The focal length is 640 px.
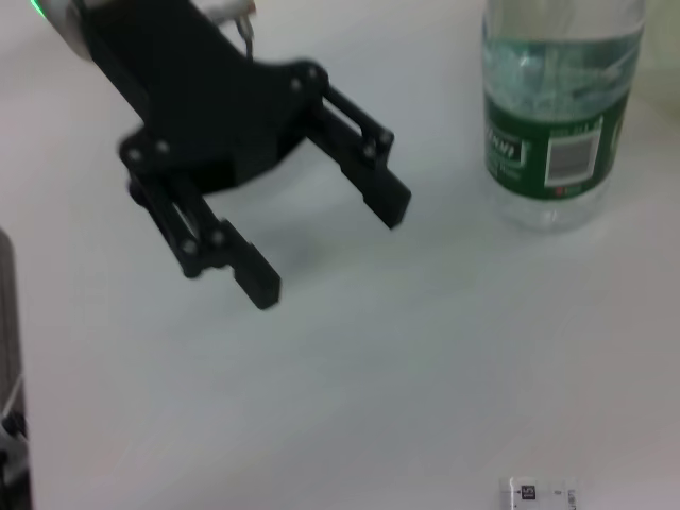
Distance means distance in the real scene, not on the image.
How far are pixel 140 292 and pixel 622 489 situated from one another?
0.246 metres

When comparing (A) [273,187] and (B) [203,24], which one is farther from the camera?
(A) [273,187]

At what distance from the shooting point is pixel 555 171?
0.926ft

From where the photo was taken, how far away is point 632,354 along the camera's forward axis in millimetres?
277

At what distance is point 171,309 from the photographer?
0.335 meters

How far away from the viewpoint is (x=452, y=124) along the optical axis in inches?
14.56

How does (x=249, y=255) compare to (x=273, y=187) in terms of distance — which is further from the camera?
(x=273, y=187)

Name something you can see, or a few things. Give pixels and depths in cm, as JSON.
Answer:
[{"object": "bottle", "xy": [558, 116], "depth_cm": 25.7}]

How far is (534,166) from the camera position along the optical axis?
0.281 metres

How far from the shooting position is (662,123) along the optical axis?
13.53 inches

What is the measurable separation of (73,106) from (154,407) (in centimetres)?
23.6

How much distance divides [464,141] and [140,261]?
0.192m

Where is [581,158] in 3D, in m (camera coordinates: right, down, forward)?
(0.100, -0.042, 0.276)

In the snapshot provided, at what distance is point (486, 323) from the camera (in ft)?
0.977

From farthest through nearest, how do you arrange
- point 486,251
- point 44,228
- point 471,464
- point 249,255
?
1. point 44,228
2. point 486,251
3. point 471,464
4. point 249,255

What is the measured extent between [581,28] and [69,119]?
336 millimetres

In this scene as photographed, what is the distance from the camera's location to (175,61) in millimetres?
234

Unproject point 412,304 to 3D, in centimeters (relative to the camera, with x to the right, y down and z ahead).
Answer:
(3.2, 2.3, 31.0)
